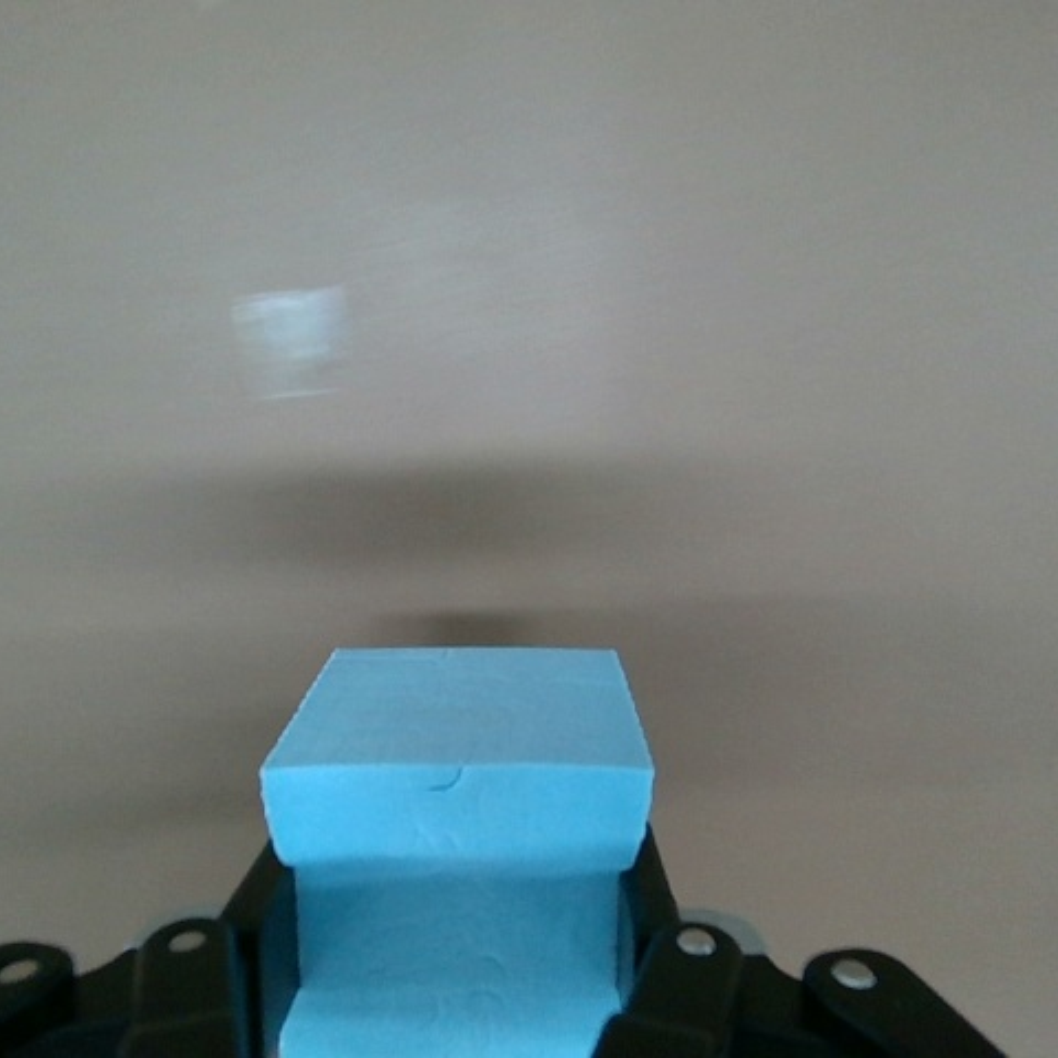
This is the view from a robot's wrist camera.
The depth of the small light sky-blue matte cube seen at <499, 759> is 135mm.
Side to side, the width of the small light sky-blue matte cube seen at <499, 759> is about 62mm.
